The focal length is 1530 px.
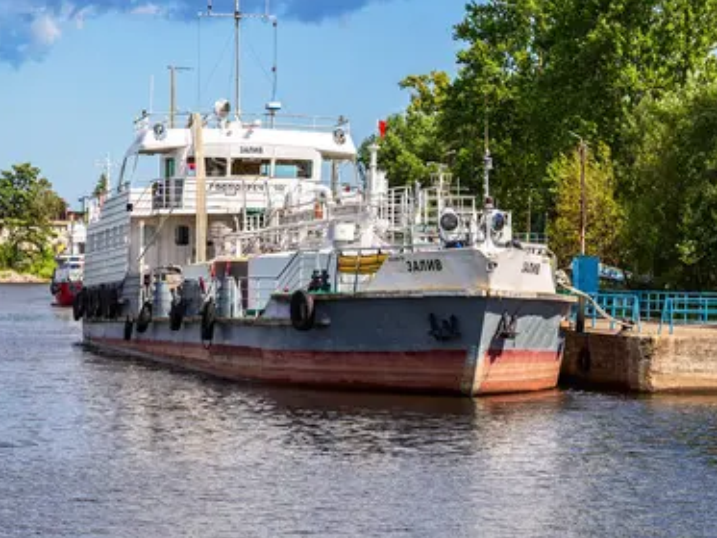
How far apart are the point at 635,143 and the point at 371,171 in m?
28.1

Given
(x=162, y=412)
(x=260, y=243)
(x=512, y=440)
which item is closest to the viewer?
(x=512, y=440)

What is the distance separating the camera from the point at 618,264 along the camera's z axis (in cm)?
7271

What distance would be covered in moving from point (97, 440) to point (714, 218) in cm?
2729

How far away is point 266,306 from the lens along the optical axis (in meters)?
39.8

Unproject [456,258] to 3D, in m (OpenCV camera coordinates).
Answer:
(2.20, -0.24, 34.20)

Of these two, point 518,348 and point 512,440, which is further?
point 518,348

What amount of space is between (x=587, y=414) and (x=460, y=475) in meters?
9.51

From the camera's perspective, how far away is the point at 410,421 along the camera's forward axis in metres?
31.8

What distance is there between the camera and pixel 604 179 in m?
68.6

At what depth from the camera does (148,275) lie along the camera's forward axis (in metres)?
50.7

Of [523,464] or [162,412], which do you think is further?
[162,412]

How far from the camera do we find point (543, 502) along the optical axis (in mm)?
22935

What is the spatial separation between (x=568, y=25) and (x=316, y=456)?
46124 mm

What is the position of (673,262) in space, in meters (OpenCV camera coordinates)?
(11.32, -0.24, 54.48)

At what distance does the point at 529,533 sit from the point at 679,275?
3549 cm

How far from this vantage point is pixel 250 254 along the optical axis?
143ft

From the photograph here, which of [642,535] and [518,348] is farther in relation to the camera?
[518,348]

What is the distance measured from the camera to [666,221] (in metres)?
55.3

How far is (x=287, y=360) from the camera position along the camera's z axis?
38.5m

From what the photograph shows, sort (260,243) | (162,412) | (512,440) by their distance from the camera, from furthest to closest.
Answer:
1. (260,243)
2. (162,412)
3. (512,440)

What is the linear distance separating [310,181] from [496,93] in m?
34.7

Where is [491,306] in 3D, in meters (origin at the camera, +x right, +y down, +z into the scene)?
(2.98, 0.84, 34.26)
